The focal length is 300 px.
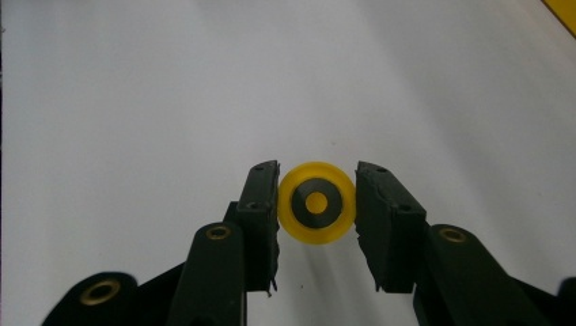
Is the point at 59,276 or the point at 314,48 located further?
the point at 314,48

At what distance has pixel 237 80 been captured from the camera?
0.176m

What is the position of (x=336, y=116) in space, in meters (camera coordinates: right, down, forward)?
(0.027, -0.026, 0.165)

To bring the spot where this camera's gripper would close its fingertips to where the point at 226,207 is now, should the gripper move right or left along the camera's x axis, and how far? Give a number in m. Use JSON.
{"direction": "left", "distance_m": 0.040}

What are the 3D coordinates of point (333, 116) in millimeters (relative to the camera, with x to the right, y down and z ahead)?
(26, -26, 165)

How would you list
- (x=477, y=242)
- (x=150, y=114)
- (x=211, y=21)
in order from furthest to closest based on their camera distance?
(x=211, y=21)
(x=150, y=114)
(x=477, y=242)

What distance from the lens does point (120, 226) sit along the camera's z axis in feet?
0.481

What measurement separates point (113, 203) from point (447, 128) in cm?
18.1

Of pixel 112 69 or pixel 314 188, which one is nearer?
pixel 314 188

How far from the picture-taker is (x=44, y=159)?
0.162 metres

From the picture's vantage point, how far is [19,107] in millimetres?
175

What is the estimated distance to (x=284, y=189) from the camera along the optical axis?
0.087 meters

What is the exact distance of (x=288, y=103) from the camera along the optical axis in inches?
6.64

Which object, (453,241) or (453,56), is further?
(453,56)

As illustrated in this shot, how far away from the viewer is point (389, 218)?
0.069m

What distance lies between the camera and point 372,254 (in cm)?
7.8

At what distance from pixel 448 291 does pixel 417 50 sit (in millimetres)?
164

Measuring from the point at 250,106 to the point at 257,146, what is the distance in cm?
2.5

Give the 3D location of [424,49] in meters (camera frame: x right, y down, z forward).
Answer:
(0.084, -0.069, 0.180)

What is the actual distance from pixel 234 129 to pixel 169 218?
0.187 feet

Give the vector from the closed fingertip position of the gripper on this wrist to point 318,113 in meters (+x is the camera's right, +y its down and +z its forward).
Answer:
(0.009, -0.034, 0.053)

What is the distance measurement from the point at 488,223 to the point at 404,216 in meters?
0.103

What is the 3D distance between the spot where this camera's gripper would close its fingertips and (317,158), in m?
0.045

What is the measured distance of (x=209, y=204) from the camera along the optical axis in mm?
149

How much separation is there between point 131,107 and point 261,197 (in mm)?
134

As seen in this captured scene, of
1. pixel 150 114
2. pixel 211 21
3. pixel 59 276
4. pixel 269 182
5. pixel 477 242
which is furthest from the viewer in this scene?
pixel 211 21

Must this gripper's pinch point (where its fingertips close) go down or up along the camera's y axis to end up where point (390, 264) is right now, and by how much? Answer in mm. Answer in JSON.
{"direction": "down", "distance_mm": 18}
